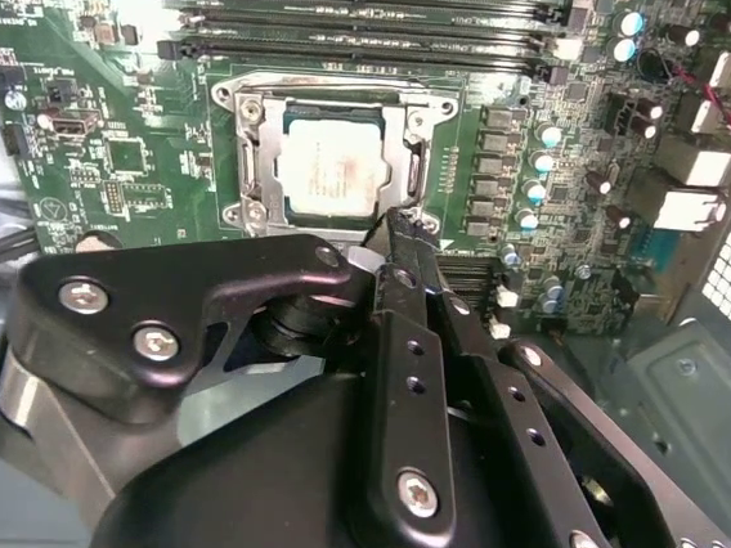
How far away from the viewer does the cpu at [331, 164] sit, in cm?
That's 22.0 cm.
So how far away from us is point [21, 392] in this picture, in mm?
Roughly 70 mm from the viewpoint.
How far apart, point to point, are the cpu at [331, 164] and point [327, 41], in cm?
I get 4.8 cm.
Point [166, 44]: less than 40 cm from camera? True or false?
True
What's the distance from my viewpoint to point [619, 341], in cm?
Close to 27.7 cm.
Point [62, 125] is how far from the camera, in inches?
Depth: 8.0 in.
